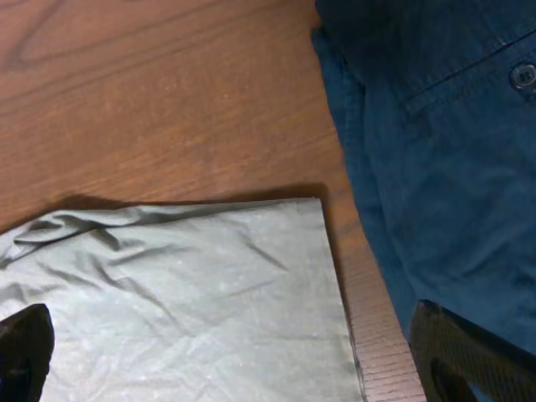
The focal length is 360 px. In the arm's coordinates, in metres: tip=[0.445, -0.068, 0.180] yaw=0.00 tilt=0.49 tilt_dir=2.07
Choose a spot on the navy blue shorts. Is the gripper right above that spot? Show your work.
Navy blue shorts: at (456, 76)
Going straight down, the gripper lands at: (290, 245)
Error right in the image ≈ 0.107 m
Error up in the image ≈ 0.115 m
Image right, in the arm's axes = (cos(yaw), sin(yaw)) = (cos(0.00), sin(0.00)) = (1.000, 0.000)
Image up, in the arm's axes = (-sin(yaw), cos(yaw)) = (0.000, 1.000)
Move = error right × image right + error up × image up = 0.107 × (1.000, 0.000) + 0.115 × (0.000, 1.000) = (0.107, 0.115) m
Goal = tip + move = (0.445, -0.068) + (0.107, 0.115) = (0.552, 0.047) m
Distance to move = √(0.107² + 0.115²) = 0.157 m
Lined up (within 0.02 m)? 0.157 ≥ 0.02, so no
